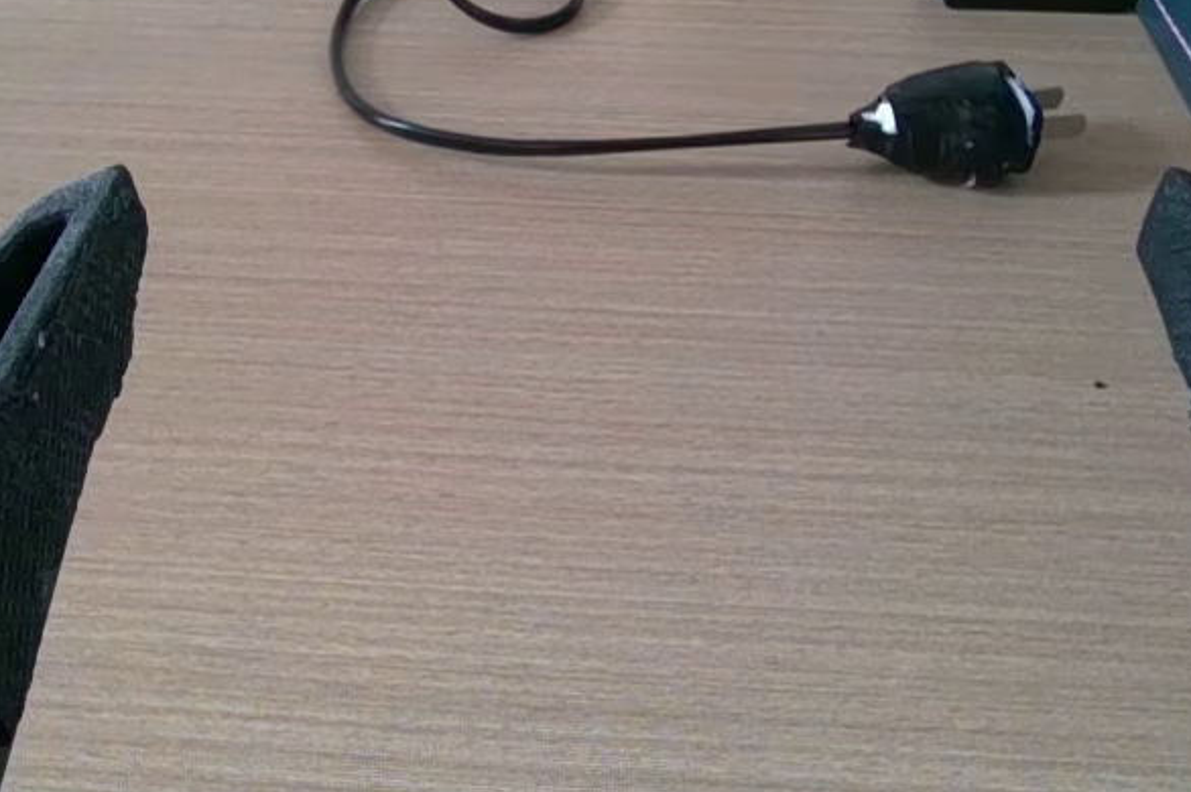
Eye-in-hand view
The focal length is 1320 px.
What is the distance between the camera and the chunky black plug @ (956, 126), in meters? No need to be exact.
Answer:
Roughly 0.30 meters.
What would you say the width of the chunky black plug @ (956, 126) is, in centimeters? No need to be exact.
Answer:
About 3 centimeters.
